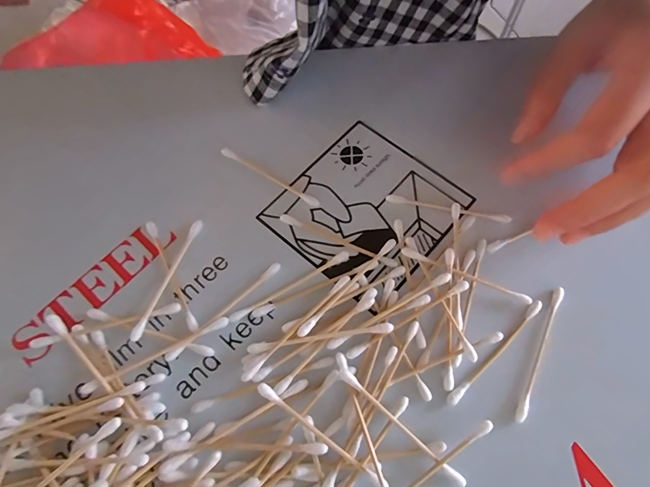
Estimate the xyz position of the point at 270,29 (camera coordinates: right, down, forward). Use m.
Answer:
(-0.083, -0.330, 0.585)

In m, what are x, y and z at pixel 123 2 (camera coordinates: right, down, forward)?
(-0.296, -0.357, 0.576)

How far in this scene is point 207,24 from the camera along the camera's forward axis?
0.581m

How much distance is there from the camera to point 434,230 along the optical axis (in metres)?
0.212

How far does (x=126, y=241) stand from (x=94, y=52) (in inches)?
21.05

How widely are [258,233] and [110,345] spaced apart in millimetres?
95

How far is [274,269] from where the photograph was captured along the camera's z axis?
207 mm

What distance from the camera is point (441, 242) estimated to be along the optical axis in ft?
0.683

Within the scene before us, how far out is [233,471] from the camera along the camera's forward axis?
170 millimetres

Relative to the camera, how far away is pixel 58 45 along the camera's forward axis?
586 millimetres

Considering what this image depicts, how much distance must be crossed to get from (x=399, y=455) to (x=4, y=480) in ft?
0.565

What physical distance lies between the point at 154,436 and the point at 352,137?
0.624 ft

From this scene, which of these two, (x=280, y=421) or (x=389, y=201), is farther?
(x=389, y=201)

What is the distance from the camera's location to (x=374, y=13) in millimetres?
235

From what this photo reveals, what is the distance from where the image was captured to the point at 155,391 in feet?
0.625

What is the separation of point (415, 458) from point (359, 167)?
0.158 meters

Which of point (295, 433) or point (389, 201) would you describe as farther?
point (389, 201)

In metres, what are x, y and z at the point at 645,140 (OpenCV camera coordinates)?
(0.145, -0.046, 0.161)

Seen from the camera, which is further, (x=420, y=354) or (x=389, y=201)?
(x=389, y=201)

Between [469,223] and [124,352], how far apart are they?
198mm

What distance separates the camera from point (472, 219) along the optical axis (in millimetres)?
209
